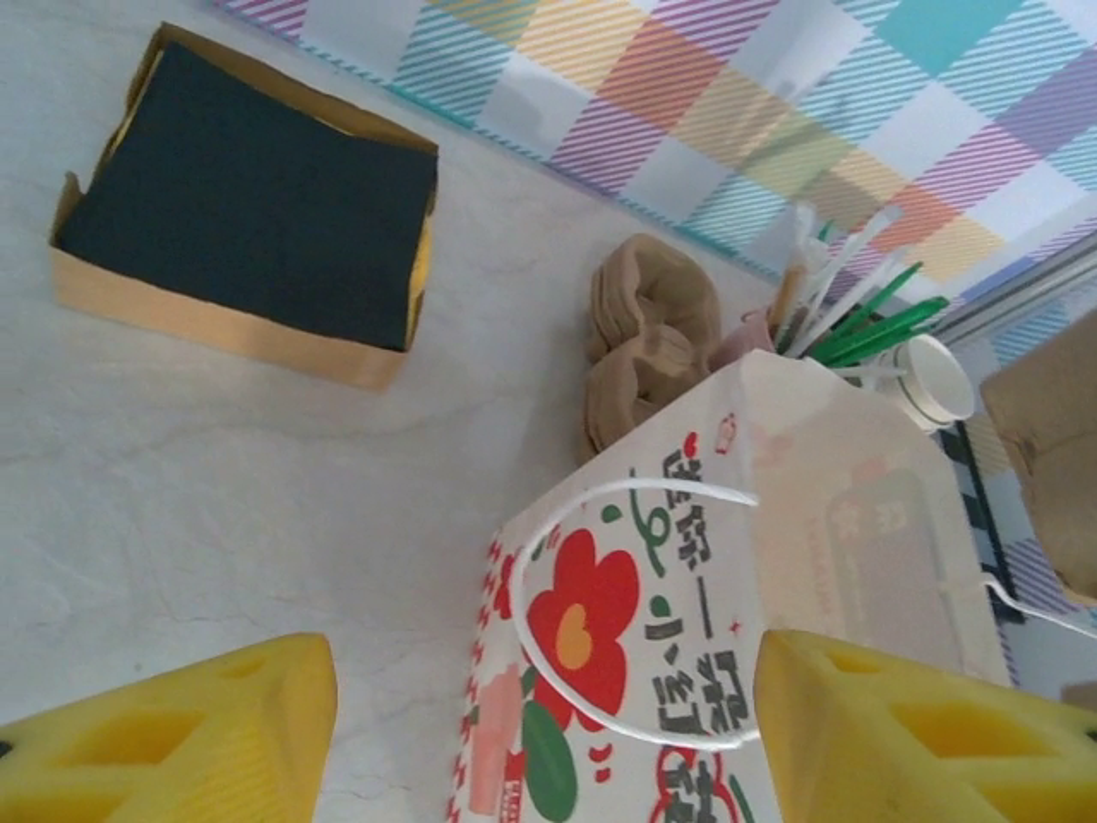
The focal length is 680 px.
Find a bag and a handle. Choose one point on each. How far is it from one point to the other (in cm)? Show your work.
Bag: pixel (648, 595), depth ≈ 29.2 cm
Handle: pixel (698, 741), depth ≈ 21.8 cm
Difference in the image plane ≈ 2.8 cm
Depth difference = 29.2 − 21.8 = 7.4 cm
Total distance = √(difference in the image plane² + depth difference²) = √(2.8² + 7.4²) = 7.9 cm
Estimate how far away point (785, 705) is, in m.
0.083
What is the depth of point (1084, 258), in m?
0.779
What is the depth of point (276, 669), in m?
0.078
